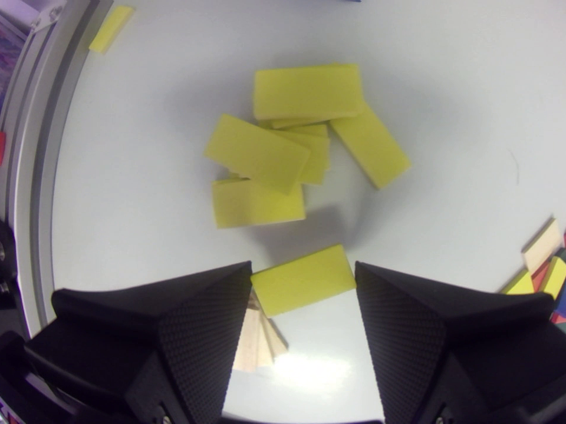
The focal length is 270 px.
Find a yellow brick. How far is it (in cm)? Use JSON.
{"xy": [302, 282], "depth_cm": 13.0}
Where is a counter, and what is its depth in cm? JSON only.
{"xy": [458, 118], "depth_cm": 12.9}
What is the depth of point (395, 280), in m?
0.090
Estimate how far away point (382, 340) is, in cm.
9.4
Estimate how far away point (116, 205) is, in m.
0.135
